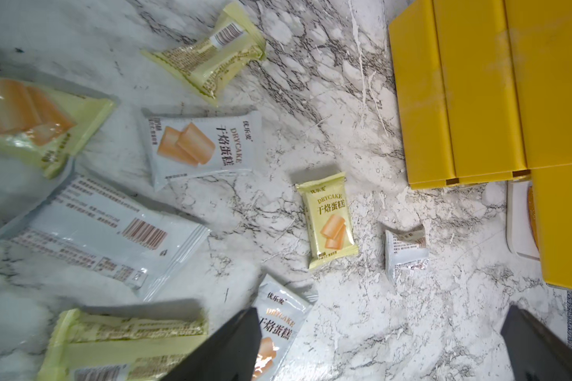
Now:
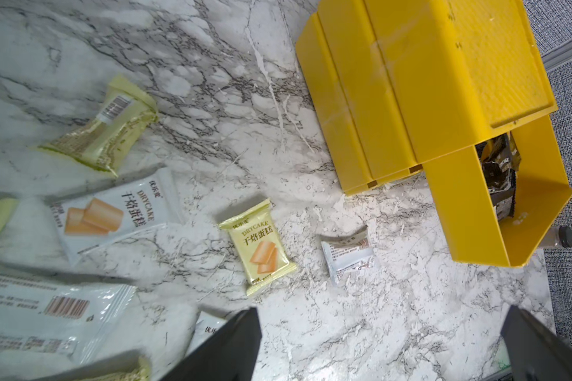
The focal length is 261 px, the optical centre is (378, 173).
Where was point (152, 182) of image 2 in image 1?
[245, 123]
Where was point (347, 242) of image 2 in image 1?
[405, 237]
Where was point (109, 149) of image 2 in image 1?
[217, 75]
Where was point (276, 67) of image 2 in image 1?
[368, 40]
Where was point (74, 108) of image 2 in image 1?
[184, 25]
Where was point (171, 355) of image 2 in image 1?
[228, 314]
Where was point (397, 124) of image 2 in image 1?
[513, 122]
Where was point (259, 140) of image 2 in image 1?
[342, 109]
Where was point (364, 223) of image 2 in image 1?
[421, 222]
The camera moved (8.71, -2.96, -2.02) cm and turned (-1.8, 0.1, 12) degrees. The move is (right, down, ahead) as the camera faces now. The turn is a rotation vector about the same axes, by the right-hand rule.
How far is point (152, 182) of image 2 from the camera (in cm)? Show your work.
Same point in image 1: (245, 123)
Lens distortion: small
Without the rotation = (245, 123) rotated by (1.8, -0.1, -12) degrees = (235, 144)
Shift in x = 235 - 152 = 83 px
Pixels from centre = 235 - 378 = -143 px
Depth = (focal length × move right - pixels from centre × move ahead) / shift = (261 × 8.71 - (-143) × (-2.02)) / 83 = (2273.31 - 288.86) / 83 = 1984.45 / 83 = 23.9 cm
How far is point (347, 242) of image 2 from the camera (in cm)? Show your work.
Same point in image 1: (405, 237)
Lens distortion: small
Without the rotation = (405, 237) rotated by (1.8, -0.1, -12) degrees = (416, 222)
Shift in x = 416 - 347 = 69 px
Pixels from centre = 416 - 378 = 38 px
Depth = (focal length × move right - pixels from centre × move ahead) / shift = (261 × 8.71 - 38 × (-2.02)) / 69 = (2273.31 - (-76.76)) / 69 = 2350.07 / 69 = 34.1 cm
